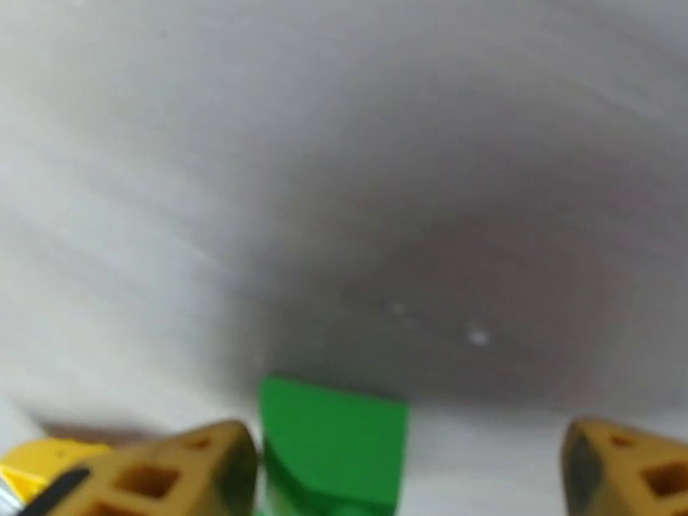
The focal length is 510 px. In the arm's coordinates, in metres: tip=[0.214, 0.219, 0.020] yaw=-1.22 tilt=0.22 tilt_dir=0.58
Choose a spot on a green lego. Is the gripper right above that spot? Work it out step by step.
Green lego: at (334, 480)
Where the gripper would land: (427, 412)
Error right in the picture ~ -0.015 m
Error up in the picture ~ 0.005 m (measured in the arm's xy plane; from this camera angle, the point appears below the landing spot)
Picture right, in the arm's axes = (cos(yaw), sin(yaw)) = (cos(-1.22), sin(-1.22)) = (0.344, -0.939)
Picture up, in the arm's axes = (-sin(yaw), cos(yaw)) = (0.939, 0.344)
Move = error right * picture right + error up * picture up = -0.015 * (0.344, -0.939) + 0.005 * (0.939, 0.344) = (0.000, 0.016) m
New position = tip + move = (0.214, 0.219) + (0.000, 0.016) = (0.214, 0.235) m
Length of the move = sqrt(0.000**2 + 0.016**2) = 0.016 m
Lined up (within 0.02 m)? 0.016 < 0.02, so yes
